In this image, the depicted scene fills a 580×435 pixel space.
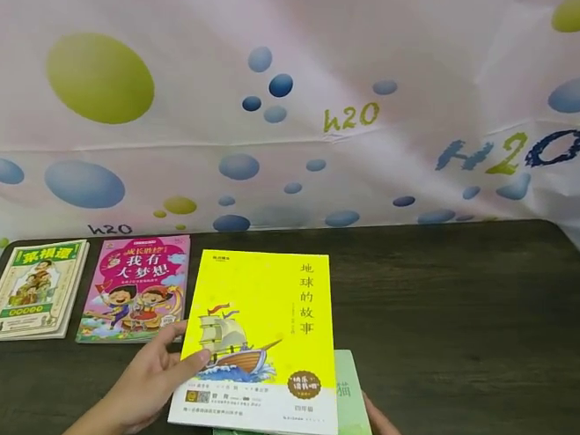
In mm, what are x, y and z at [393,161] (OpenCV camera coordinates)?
(145, -90, 645)

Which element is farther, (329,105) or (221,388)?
(329,105)

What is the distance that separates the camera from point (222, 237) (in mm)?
736

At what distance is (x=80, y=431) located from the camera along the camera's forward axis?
1.153ft

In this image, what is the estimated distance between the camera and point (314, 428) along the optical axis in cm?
39.3

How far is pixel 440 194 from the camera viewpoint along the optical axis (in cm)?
72.9

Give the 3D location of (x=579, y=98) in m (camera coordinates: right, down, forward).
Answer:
(0.347, -0.159, 0.594)

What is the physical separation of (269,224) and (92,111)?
0.38 meters

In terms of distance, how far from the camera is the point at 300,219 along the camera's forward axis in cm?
75.8

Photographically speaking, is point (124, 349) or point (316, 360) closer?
point (316, 360)

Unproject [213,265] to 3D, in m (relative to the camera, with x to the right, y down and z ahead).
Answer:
(-0.098, 0.069, 0.529)

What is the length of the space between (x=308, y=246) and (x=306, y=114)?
0.982 ft

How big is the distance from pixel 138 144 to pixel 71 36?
0.16m

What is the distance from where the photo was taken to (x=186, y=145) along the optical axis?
1.806 feet

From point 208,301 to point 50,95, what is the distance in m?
0.34

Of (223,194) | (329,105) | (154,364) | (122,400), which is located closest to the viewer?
(122,400)

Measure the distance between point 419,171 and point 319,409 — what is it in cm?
42.5

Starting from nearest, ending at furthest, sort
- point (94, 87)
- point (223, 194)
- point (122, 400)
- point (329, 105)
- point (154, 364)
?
point (122, 400)
point (154, 364)
point (94, 87)
point (329, 105)
point (223, 194)

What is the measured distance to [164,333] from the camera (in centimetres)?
45.7

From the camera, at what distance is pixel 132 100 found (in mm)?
479

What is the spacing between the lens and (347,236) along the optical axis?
785mm

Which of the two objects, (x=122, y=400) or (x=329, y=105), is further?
(x=329, y=105)

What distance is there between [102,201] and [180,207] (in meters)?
0.13
